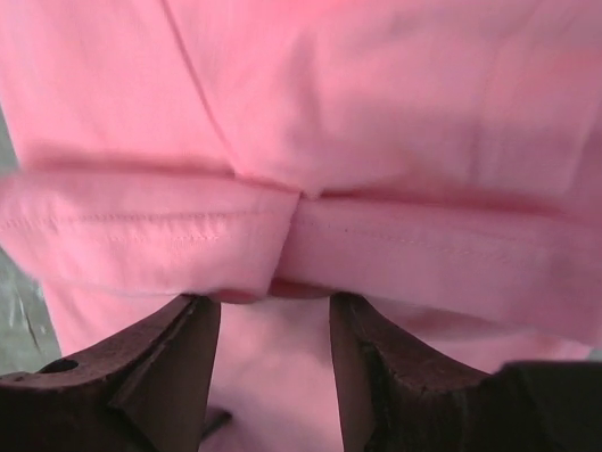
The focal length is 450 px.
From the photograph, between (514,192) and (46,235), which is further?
(46,235)

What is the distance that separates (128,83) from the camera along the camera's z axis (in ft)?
0.422

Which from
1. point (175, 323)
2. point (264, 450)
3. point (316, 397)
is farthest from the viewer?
point (264, 450)

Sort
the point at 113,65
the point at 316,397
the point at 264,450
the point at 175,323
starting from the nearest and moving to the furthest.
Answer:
the point at 175,323
the point at 113,65
the point at 316,397
the point at 264,450

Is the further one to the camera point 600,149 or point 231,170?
point 231,170

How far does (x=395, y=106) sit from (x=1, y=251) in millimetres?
193

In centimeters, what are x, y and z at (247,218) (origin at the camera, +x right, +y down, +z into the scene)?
(-1.5, -0.2, 12.5)

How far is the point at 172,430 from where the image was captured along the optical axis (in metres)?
0.090

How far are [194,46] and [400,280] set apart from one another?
8.6 centimetres

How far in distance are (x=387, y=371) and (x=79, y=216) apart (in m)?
0.106

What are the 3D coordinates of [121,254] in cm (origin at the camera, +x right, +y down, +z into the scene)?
(-5.5, 0.9, 13.6)

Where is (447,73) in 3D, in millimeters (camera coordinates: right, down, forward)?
(34, -36, 105)

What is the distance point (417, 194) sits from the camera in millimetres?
123

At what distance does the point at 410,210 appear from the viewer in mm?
124

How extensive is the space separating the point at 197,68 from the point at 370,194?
5.8 centimetres

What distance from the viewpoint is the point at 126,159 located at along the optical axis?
0.141 m

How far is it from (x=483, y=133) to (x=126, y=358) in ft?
0.307

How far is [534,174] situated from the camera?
11.2 cm

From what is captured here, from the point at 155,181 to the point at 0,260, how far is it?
129 millimetres

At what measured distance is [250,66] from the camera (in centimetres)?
11.5

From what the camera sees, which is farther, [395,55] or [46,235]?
[46,235]

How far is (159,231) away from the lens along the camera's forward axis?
13.0 cm

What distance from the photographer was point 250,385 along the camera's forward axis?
190 millimetres
